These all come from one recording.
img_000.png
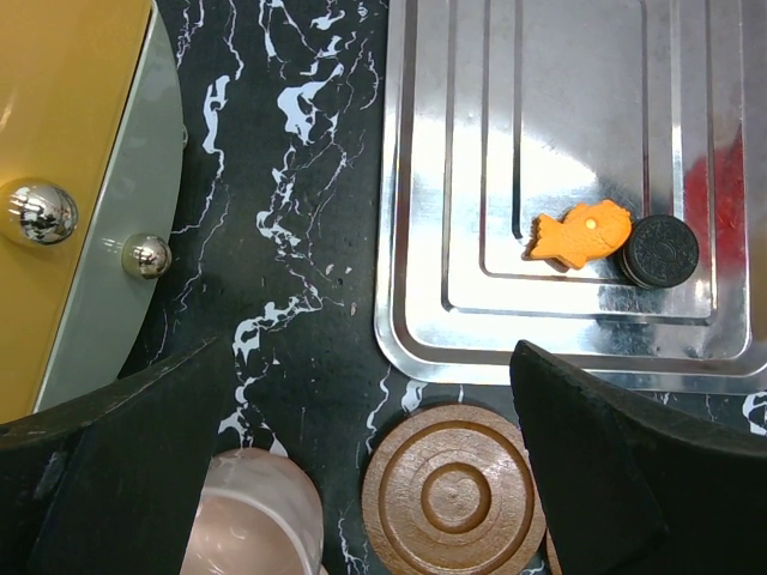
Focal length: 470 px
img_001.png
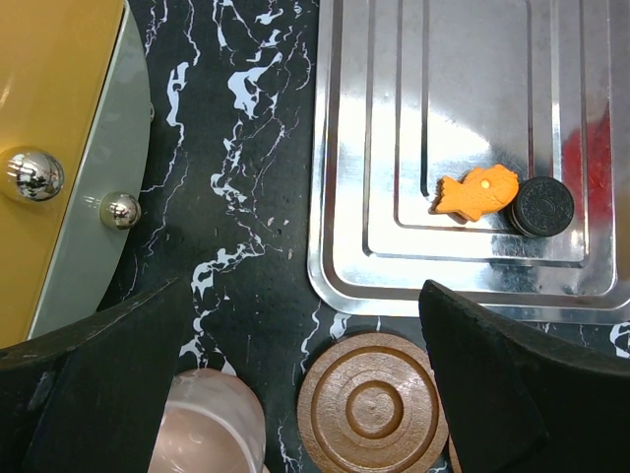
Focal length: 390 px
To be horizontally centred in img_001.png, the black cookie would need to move left.
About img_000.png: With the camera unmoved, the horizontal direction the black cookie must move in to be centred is left.
